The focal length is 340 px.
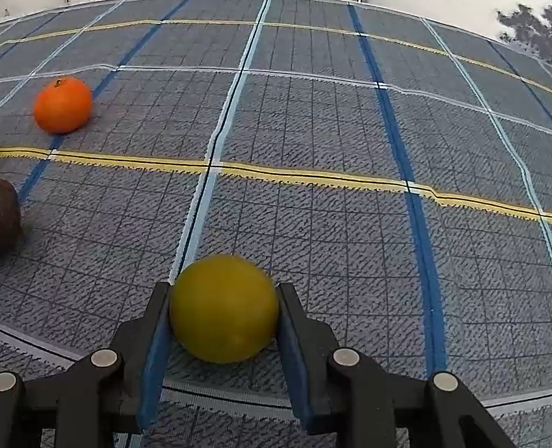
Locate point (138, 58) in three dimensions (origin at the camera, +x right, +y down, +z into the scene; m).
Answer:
(-0.113, -0.141, 0.248)

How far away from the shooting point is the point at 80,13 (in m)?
0.348

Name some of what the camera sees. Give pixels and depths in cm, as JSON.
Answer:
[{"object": "yellow-green fruit", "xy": [224, 308], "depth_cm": 9.6}]

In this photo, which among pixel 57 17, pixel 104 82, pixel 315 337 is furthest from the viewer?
pixel 57 17

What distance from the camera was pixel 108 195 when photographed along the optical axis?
157mm

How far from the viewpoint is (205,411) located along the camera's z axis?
0.103 metres

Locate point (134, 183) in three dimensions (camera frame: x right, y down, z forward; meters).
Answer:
(-0.071, -0.020, 0.163)

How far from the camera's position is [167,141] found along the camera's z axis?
18.2 centimetres

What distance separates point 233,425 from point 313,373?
0.046 m

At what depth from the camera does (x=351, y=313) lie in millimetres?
129

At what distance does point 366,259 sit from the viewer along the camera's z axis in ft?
0.476

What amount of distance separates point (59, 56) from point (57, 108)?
0.516ft

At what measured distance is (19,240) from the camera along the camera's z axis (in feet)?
0.443

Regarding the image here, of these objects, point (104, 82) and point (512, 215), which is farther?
point (104, 82)

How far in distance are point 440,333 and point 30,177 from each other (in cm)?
22.5

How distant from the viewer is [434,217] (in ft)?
0.531

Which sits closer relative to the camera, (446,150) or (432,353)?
(432,353)
